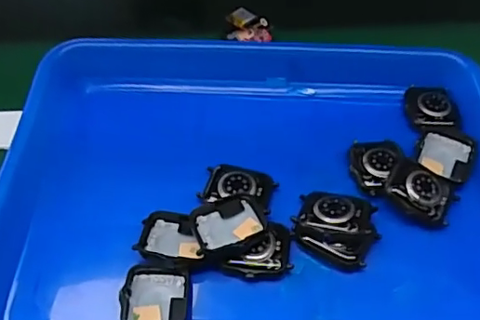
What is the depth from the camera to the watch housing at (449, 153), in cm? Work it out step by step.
Edges: (419, 141), (472, 165)
Physical size parallel to the image plane ≈ 4.0 cm
Size in pixels = √((472 - 419)² + (165 - 141)²) = 58 px
Focal length ≈ 550 px
Distance from the camera = focal length · physical size / size in pixels = 550 · 4.0 / 58 = 37.9 cm
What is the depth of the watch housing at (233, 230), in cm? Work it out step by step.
Edges: (194, 234), (265, 215)
Physical size parallel to the image plane ≈ 4.4 cm
Size in pixels = √((265 - 194)² + (234 - 215)²) = 73 px
Distance from the camera = focal length · physical size / size in pixels = 550 · 4.4 / 73 = 33.2 cm
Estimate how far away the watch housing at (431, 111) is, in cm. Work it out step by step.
Edges: (403, 109), (458, 109)
Physical size parallel to the image plane ≈ 3.9 cm
Size in pixels = 458 - 403 = 55 px
Distance from the camera = focal length · physical size / size in pixels = 550 · 3.9 / 55 = 39.0 cm
